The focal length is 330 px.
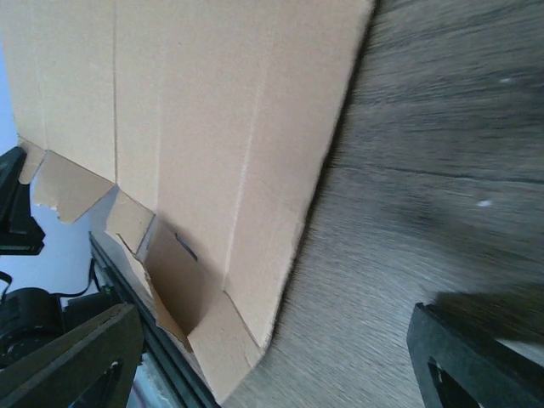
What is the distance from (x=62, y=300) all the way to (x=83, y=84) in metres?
0.33

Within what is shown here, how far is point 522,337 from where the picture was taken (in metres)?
0.08

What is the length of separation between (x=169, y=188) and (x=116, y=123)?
0.08 metres

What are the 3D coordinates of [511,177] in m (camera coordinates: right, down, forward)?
(0.055, -0.006, 0.074)

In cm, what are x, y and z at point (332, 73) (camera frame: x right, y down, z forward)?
(2.1, -4.4, 11.2)

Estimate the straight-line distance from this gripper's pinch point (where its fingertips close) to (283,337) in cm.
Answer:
6.9

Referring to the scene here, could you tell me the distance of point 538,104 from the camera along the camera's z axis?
0.07 m

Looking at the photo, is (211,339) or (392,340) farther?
(211,339)

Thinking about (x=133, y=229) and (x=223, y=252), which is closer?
(x=223, y=252)

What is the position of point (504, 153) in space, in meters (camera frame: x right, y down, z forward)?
(0.053, -0.012, 0.075)

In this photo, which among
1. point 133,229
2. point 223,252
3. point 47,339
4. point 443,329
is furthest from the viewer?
point 47,339

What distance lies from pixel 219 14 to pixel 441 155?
125 millimetres

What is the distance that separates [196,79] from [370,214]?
0.12 metres

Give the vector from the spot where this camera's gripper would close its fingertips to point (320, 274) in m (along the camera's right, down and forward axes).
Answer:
(0.018, -0.007, 0.035)

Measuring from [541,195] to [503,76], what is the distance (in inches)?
1.08

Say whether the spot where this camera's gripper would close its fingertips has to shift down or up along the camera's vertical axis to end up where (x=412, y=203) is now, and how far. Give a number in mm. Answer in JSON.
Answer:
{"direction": "up", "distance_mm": 35}

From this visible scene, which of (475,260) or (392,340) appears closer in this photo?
(475,260)

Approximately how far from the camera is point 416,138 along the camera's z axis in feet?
0.30

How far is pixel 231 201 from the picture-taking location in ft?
0.58

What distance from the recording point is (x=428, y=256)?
0.09m

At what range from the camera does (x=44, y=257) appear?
67.1 cm

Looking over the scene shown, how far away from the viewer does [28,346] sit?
0.37 metres

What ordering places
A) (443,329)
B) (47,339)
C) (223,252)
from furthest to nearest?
(47,339) → (223,252) → (443,329)

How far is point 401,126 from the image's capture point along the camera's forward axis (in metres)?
0.10

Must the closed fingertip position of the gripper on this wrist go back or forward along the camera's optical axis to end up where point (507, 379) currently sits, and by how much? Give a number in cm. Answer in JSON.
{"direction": "back", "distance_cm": 3.4}

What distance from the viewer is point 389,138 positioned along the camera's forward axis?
0.10 meters

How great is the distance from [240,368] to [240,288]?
0.151ft
